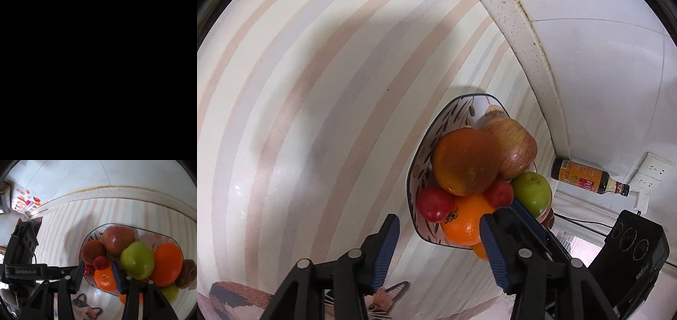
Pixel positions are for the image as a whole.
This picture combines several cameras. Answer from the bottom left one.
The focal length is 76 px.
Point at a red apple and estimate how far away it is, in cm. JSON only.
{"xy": [118, 240], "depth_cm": 12.4}
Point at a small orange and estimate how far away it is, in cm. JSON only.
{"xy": [104, 279], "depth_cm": 12.9}
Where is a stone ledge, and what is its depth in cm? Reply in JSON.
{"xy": [110, 193], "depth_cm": 20.9}
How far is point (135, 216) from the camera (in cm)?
18.8
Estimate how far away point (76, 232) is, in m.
0.25
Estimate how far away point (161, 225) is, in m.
0.15
